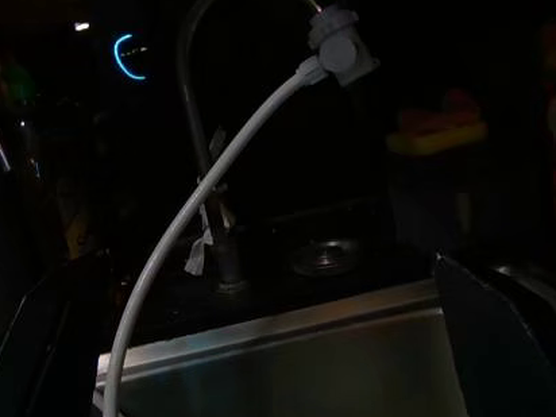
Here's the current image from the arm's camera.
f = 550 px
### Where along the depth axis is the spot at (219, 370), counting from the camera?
~478 mm.

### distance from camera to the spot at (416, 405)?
~495 mm.

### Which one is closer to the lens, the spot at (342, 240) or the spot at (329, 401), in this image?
The spot at (329, 401).

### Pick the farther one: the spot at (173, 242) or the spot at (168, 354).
The spot at (168, 354).

